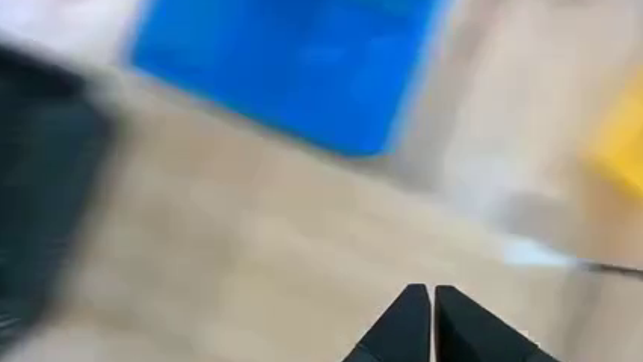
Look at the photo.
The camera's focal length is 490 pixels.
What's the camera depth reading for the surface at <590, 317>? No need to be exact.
Roughly 32 centimeters.

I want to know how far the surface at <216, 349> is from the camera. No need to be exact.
The camera is 31 centimeters from the surface at <216, 349>.

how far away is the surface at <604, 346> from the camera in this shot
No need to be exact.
Depth: 32 centimeters.

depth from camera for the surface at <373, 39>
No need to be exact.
Estimated at 35 centimeters.

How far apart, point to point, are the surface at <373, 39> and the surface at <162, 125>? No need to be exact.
Somewhere around 15 centimeters.

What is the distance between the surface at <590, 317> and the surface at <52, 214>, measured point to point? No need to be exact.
The distance is about 37 centimeters.

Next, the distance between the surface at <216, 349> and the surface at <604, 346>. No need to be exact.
I'd say 27 centimeters.

